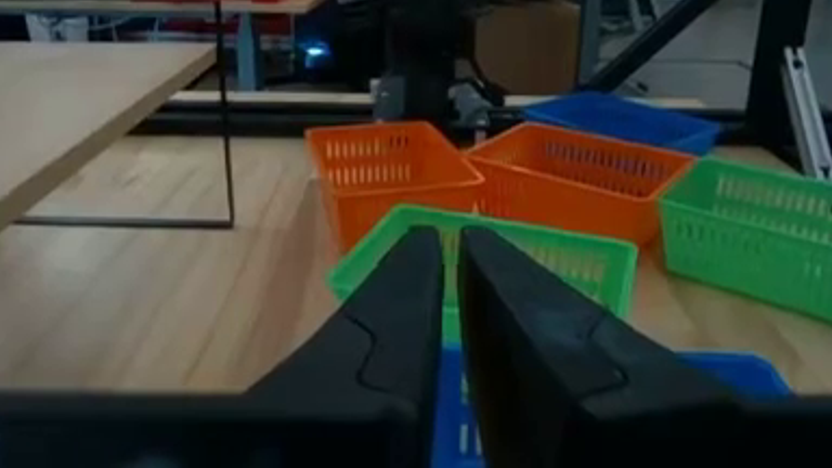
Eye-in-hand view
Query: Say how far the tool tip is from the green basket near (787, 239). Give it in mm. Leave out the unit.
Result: 420
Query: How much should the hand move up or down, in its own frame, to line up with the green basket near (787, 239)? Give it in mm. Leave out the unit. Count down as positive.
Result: 157
